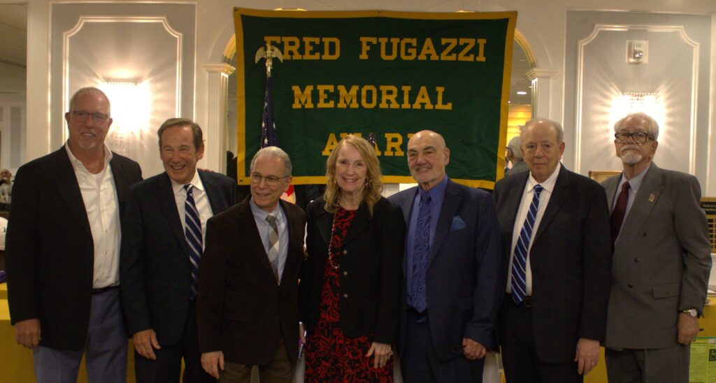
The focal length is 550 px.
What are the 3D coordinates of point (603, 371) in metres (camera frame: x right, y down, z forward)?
(1.47, 1.08, 3.27)

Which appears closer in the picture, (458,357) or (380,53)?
(458,357)

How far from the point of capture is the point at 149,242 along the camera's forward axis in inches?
91.6

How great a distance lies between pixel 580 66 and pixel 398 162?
2241mm

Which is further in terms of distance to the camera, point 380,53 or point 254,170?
point 380,53

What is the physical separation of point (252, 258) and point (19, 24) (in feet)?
25.9

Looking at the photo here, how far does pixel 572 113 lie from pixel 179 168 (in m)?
4.33

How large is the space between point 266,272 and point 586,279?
136 cm

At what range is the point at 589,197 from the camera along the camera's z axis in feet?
7.79

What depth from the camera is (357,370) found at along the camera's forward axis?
2289 millimetres

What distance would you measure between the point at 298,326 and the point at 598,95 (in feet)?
14.5

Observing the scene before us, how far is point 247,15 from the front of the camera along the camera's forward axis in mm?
4648

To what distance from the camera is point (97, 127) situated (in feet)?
7.98

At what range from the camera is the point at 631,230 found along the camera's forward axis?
250 cm

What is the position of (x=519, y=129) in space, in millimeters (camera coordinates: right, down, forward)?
(4633, -1779, 15680)

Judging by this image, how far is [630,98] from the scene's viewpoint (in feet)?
18.0

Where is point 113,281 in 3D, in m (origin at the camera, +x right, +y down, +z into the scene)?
(-1.09, 0.40, 2.44)

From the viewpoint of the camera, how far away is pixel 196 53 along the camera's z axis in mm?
5434

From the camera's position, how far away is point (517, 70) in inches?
397

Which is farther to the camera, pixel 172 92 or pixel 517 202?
pixel 172 92

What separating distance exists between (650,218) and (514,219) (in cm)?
61
